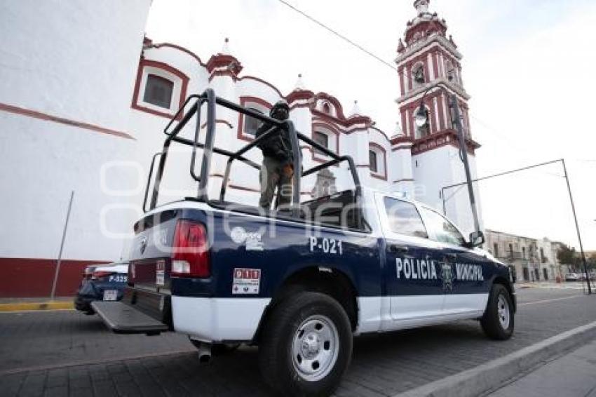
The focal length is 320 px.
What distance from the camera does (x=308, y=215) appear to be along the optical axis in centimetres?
429

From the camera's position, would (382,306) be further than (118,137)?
No

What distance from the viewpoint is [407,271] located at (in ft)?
11.8

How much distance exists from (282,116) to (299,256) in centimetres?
216

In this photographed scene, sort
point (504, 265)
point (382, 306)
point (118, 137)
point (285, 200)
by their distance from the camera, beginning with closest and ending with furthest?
point (382, 306)
point (285, 200)
point (504, 265)
point (118, 137)

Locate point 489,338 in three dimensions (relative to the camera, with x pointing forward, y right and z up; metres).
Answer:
(4.88, 2.87, -2.10)

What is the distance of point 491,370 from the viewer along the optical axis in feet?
10.5

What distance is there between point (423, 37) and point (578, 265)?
5682 cm

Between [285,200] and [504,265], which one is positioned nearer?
[285,200]

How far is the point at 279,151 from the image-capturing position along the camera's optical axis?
3982mm

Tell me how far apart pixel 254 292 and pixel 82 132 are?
10.9m

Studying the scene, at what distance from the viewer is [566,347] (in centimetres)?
469

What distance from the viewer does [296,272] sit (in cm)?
277

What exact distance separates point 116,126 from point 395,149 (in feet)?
61.8

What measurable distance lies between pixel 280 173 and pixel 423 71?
86.6 ft

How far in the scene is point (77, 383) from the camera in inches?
112

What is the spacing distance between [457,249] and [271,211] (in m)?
3.02

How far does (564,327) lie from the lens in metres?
5.86

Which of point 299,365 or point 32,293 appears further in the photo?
point 32,293

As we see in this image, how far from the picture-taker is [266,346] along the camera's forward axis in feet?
7.78

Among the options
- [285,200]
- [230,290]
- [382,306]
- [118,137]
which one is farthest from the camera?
[118,137]

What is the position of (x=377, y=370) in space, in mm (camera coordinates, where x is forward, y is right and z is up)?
(3303, 809, -1750)

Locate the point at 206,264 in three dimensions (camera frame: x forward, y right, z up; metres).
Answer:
(2.27, -0.64, -0.46)
